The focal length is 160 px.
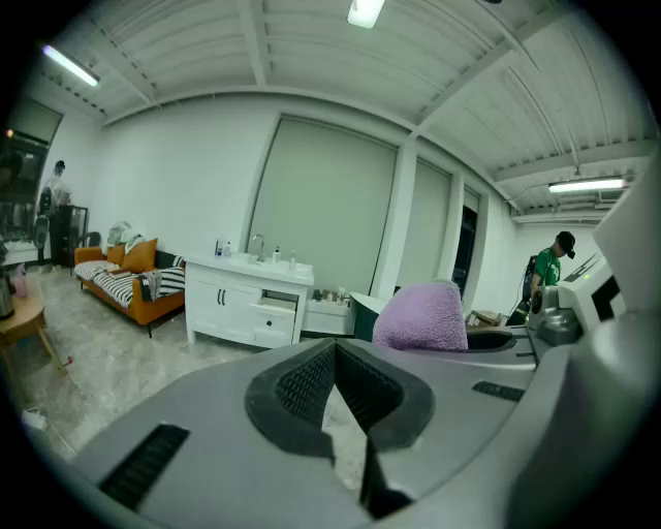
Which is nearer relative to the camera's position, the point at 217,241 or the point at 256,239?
the point at 217,241

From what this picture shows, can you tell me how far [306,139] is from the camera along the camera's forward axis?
5.030 ft

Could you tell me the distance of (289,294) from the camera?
3.747 ft

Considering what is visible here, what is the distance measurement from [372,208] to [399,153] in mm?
873

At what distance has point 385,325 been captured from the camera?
129 mm

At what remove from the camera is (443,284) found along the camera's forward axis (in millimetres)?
121

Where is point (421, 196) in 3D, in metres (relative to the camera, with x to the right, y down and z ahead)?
(1.231, -0.910, 1.874)

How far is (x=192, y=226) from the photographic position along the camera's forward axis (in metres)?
1.273

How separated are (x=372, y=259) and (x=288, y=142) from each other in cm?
173.0

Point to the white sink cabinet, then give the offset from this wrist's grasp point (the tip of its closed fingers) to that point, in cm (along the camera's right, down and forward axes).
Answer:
[248, 300], offset (-62.0, 21.9, 93.1)

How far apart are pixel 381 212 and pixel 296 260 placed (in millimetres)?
1171

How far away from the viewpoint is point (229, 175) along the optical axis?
4.236ft

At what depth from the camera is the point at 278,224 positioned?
161.6 cm

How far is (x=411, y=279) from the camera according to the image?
1.993 m

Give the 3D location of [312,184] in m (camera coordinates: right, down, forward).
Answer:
(-0.222, -0.879, 1.623)

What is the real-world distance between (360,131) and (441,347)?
2304 mm

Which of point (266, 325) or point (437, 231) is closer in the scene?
point (266, 325)

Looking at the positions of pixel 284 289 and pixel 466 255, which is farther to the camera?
pixel 466 255
